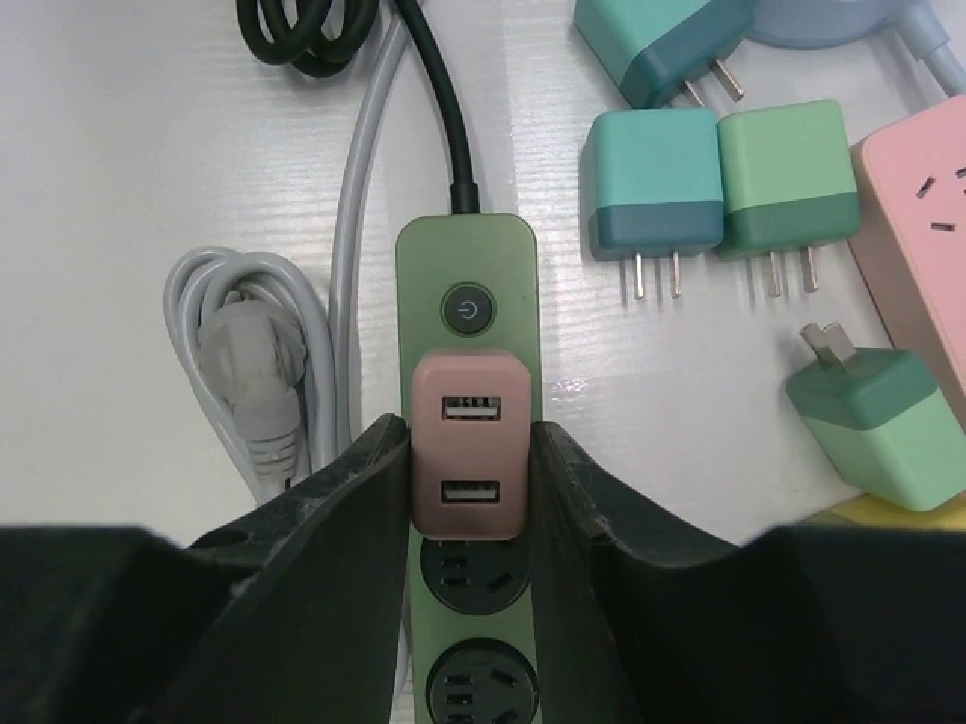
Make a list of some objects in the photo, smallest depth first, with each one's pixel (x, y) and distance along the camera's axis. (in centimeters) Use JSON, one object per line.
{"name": "green charger plug", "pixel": [882, 420], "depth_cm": 17.4}
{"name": "pink power strip", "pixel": [909, 249], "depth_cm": 18.7}
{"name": "green charger plug", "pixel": [790, 183], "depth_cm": 18.7}
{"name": "light blue plastic object", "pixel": [649, 49], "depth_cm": 18.8}
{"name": "green power strip", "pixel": [468, 281], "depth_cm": 18.8}
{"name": "light blue plastic object", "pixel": [651, 181], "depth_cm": 18.9}
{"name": "yellow object", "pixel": [867, 510], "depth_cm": 19.8}

